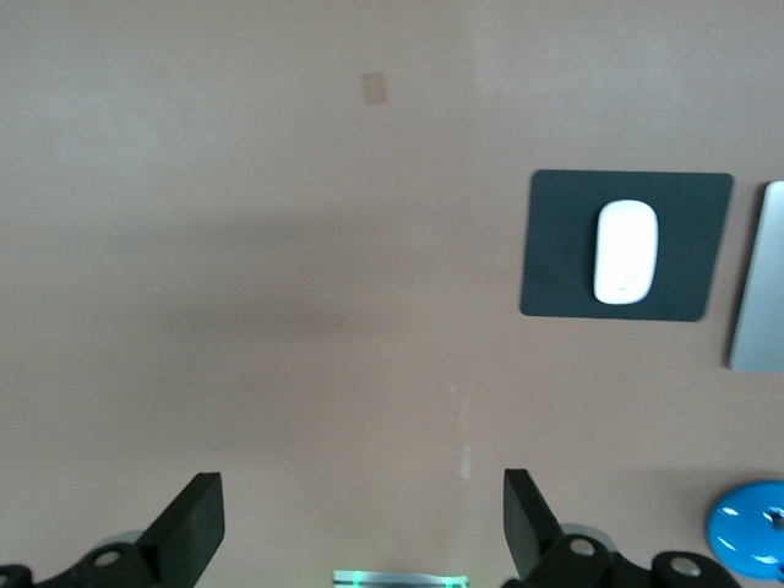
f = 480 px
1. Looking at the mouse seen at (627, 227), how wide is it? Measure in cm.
Looks like 6.3 centimetres.
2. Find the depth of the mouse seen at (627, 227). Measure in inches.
About 19.1 inches.
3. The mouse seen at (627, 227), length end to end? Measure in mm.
It's 111 millimetres long.
